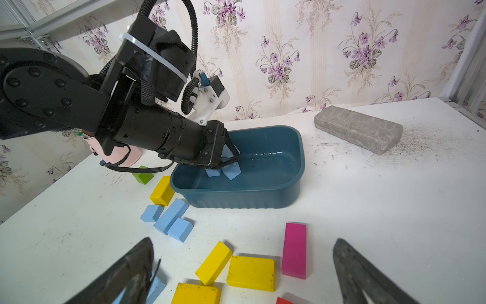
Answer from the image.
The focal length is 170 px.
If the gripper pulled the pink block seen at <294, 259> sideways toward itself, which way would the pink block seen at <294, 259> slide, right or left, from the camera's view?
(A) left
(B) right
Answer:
A
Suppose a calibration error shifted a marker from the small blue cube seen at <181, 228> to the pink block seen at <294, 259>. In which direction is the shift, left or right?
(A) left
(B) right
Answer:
B
